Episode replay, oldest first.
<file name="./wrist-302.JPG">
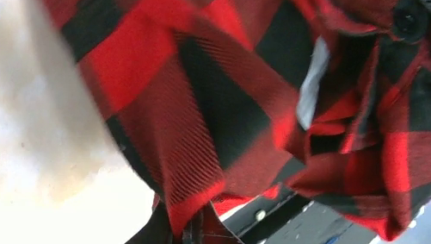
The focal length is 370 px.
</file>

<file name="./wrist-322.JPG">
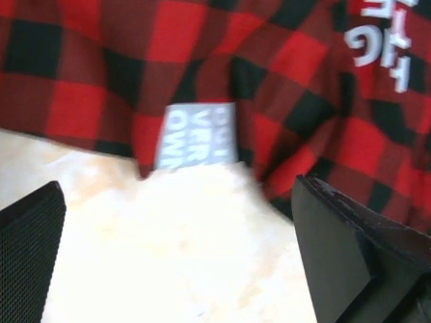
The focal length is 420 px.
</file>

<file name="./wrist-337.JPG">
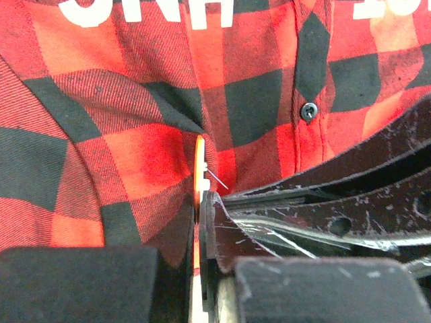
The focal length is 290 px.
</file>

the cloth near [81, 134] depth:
14 centimeters
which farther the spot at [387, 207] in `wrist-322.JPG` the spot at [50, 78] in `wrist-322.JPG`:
the spot at [387, 207] in `wrist-322.JPG`
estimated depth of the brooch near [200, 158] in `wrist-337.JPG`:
13 centimeters
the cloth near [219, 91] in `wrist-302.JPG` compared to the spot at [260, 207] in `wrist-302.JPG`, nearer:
the cloth near [219, 91] in `wrist-302.JPG`
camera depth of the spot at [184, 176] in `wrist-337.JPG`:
16 centimeters
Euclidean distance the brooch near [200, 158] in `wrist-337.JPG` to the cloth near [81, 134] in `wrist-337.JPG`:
6 centimeters
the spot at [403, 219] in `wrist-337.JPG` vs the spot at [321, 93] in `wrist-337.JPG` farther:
the spot at [321, 93] in `wrist-337.JPG`
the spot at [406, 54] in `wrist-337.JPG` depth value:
23 centimeters
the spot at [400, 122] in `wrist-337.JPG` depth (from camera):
11 centimeters
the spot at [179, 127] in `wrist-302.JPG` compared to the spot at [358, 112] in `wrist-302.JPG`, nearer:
the spot at [179, 127] in `wrist-302.JPG`
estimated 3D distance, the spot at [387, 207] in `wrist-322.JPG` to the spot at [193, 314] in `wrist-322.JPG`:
19 centimeters
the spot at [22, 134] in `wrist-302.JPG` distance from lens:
15 centimeters
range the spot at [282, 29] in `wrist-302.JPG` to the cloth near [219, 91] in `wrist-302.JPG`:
9 centimeters
